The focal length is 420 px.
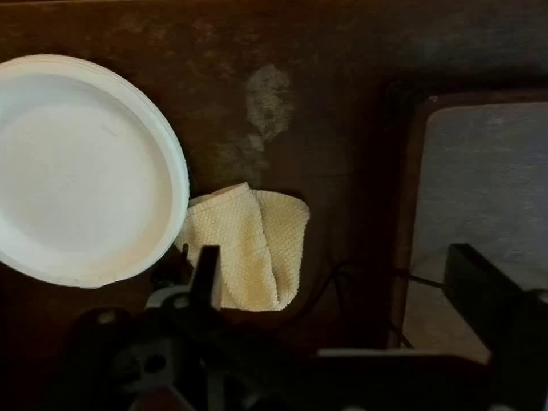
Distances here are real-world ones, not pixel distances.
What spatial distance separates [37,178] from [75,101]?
0.350 ft

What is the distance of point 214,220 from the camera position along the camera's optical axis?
0.464 meters

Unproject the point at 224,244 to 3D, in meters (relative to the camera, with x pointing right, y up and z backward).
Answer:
(-0.056, -0.043, -0.468)

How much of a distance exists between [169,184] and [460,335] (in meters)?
0.334

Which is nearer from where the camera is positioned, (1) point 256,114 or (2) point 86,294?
(1) point 256,114

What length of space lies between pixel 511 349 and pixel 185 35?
16.10 inches

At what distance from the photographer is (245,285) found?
0.483 m

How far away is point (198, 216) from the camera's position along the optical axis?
46.6 centimetres

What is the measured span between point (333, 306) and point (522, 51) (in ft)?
1.170

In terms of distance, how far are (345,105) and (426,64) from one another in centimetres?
8.8

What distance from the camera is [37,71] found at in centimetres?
39.8

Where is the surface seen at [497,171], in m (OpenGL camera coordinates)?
(0.184, 0.028, -0.356)

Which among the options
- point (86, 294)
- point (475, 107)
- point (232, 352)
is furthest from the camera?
point (86, 294)

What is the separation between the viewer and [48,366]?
0.584m

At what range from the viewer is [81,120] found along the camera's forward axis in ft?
1.449

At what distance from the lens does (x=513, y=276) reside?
1.291 feet

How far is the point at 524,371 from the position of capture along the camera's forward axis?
0.083m

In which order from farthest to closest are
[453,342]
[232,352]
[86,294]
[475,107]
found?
[86,294] → [453,342] → [475,107] → [232,352]

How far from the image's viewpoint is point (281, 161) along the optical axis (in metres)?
0.474

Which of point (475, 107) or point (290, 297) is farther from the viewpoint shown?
point (290, 297)

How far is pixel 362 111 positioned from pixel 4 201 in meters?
0.422

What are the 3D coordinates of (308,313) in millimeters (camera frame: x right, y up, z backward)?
(46, -144, -560)

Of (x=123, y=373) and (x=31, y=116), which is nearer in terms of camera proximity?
(x=123, y=373)
